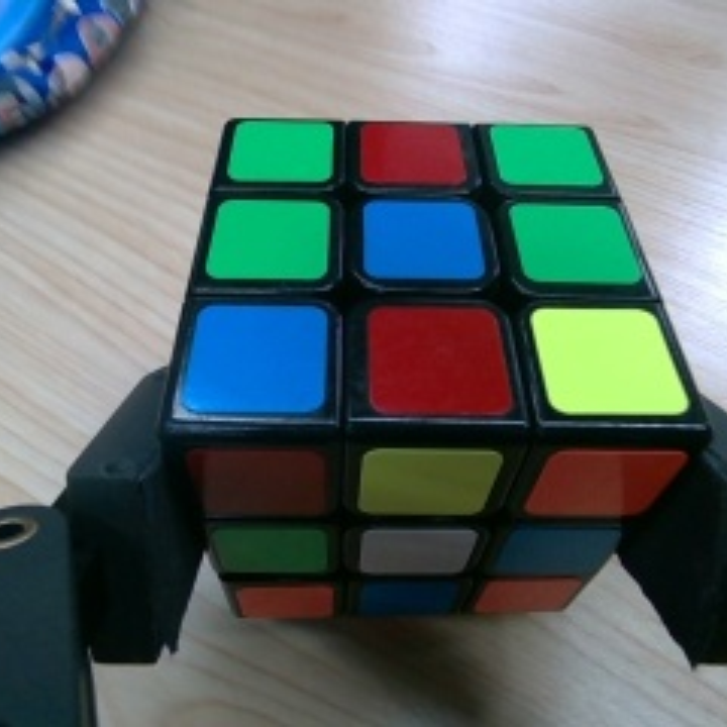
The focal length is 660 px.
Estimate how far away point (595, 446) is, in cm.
6.2
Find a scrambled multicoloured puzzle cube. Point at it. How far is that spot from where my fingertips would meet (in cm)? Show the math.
Where the fingertips would meet: pixel (401, 401), depth ≈ 11.2 cm
Scrambled multicoloured puzzle cube: pixel (434, 410), depth ≈ 6.1 cm
Ahead = object depth - fingertip depth = 6.1 - 11.2 = -5.1 cm
Right of the fingertips ≈ -0.1 cm
Down from the fingertips ≈ -0.2 cm
Distance = sqrt(ahead^2 + right^2 + down^2) = sqrt((-5.1)^2 + (-0.1)^2 + (-0.2)^2) = 5.1 cm
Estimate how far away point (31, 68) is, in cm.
19.2
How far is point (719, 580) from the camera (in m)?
0.07
